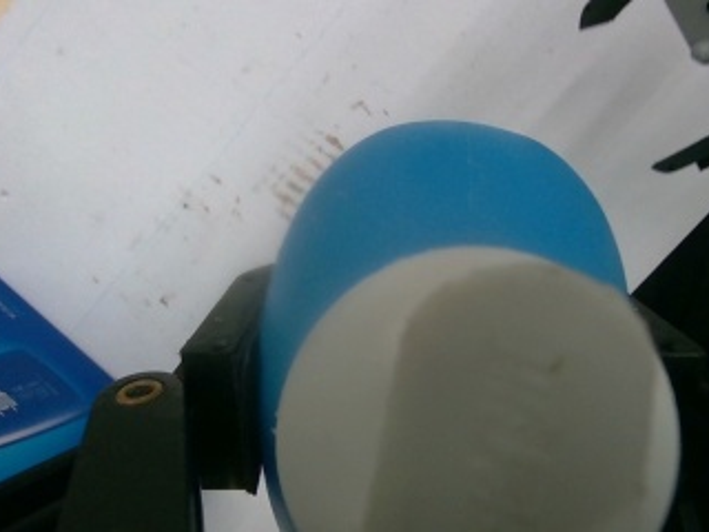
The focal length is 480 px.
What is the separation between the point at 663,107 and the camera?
34.2 centimetres

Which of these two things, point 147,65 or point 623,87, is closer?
point 623,87

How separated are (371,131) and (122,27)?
8.34 inches

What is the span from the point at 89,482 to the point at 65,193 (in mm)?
398

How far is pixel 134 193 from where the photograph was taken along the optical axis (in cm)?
38.3

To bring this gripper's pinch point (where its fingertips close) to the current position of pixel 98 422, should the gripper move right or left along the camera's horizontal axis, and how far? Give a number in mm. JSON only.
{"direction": "left", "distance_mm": 48}

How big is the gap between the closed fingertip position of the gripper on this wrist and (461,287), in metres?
0.055

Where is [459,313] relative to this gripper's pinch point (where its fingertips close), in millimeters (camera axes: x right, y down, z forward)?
(-1, -2, -56)

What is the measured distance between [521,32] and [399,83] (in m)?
0.097

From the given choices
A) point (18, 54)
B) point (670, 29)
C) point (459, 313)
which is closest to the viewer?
point (459, 313)

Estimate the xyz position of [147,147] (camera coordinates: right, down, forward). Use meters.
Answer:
(-0.162, -0.093, 0.381)

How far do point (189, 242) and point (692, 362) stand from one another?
0.358 metres

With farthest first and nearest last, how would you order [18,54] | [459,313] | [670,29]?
1. [18,54]
2. [670,29]
3. [459,313]

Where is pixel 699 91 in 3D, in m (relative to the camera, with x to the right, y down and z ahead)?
(0.251, -0.127, 0.339)

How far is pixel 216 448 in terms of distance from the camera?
7.7 cm

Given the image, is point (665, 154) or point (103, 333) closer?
point (665, 154)

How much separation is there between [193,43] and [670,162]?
1.108 ft

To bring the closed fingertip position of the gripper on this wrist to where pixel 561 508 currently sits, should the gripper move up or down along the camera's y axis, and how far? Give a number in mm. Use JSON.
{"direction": "down", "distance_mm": 20}

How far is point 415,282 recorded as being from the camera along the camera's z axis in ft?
0.194

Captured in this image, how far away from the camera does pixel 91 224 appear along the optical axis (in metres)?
0.387

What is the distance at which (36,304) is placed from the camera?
0.393 meters

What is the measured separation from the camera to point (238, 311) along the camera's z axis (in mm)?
88

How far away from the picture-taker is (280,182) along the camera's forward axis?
37.0 cm

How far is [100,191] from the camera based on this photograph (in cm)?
38.6

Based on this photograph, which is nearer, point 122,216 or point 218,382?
point 218,382

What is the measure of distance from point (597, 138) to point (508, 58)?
0.088 m

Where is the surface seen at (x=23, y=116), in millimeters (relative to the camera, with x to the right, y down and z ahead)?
(-265, -120, 392)
